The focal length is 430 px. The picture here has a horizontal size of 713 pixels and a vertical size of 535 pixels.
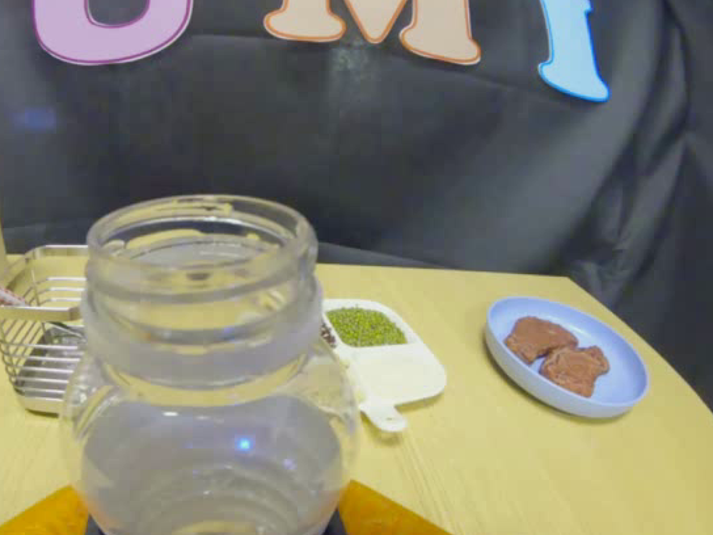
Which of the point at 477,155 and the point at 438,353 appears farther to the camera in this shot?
the point at 477,155

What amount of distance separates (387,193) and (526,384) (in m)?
0.409

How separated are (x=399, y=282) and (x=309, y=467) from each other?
0.450m

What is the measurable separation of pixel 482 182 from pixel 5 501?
732 millimetres

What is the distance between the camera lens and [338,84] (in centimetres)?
57.5

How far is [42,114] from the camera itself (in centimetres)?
49.1

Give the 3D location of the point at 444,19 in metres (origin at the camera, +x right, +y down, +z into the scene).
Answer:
(0.176, -0.441, 0.559)

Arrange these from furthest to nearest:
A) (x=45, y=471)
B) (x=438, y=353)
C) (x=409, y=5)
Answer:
(x=409, y=5)
(x=438, y=353)
(x=45, y=471)

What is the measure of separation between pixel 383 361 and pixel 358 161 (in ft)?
1.292

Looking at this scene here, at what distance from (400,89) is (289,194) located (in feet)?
0.835

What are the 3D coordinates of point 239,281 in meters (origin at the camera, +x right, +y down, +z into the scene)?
(-0.018, 0.002, 0.064)

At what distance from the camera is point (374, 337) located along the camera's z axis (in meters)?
0.371

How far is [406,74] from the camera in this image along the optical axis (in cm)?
58.7

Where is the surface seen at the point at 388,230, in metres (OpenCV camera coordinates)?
(0.053, -0.068, 0.683)

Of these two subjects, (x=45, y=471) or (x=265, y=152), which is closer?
(x=45, y=471)

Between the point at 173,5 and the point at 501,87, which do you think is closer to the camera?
the point at 173,5

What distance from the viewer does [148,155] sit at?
562mm

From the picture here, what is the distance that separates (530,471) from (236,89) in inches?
23.91

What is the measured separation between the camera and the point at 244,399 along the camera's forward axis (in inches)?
2.83

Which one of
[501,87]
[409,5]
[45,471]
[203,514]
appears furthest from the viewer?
[501,87]

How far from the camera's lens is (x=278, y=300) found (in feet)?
0.230

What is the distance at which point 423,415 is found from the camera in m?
0.299

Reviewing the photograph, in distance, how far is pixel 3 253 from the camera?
0.345 m
